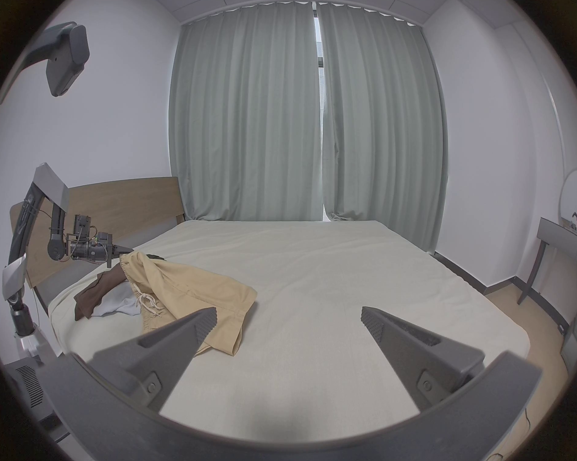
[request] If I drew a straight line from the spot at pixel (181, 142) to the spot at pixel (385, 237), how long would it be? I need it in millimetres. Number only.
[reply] 2003
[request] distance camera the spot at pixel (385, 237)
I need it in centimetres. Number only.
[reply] 102
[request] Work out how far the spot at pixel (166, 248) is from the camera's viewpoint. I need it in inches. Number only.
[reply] 34
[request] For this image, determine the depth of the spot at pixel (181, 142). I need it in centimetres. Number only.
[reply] 126
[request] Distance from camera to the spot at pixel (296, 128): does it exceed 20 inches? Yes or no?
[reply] yes
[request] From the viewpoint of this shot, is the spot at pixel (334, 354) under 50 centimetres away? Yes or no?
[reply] yes
